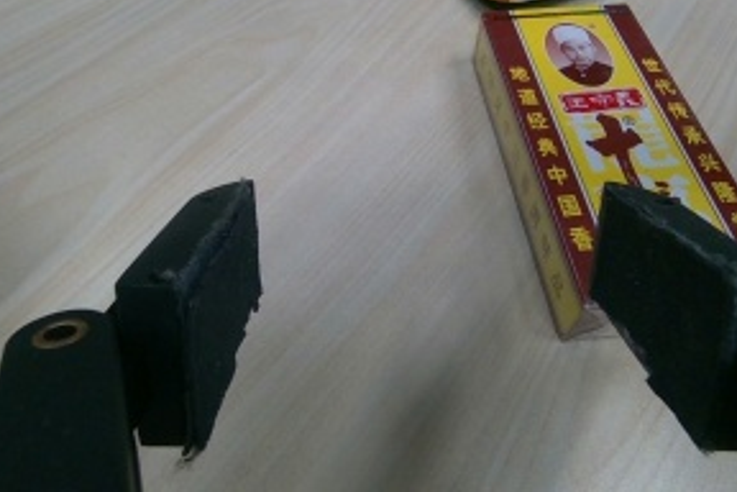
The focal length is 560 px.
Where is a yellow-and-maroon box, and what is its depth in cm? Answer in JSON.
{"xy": [594, 124], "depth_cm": 17.5}
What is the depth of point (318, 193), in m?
0.19
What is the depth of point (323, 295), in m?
0.17
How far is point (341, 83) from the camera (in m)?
0.22
